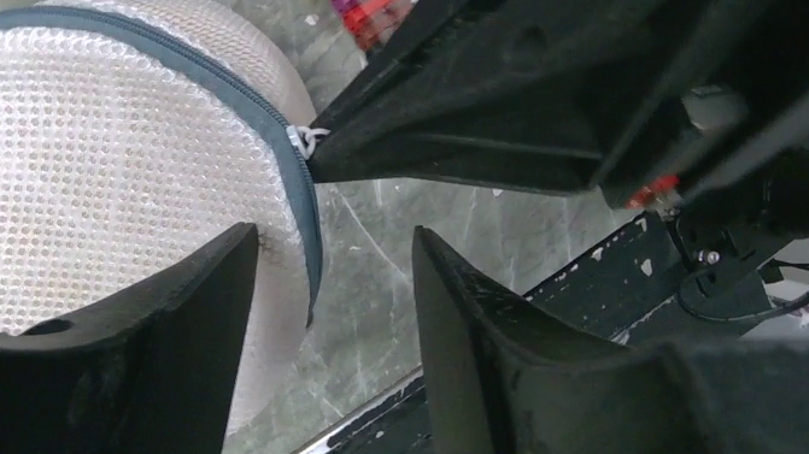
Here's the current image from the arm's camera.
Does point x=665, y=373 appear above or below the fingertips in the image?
below
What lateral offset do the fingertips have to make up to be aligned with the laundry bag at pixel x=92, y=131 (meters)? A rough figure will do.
left 0.07 m
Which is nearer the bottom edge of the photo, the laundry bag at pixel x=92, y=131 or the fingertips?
the fingertips
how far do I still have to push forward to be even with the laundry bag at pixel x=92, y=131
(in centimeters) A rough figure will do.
2 cm
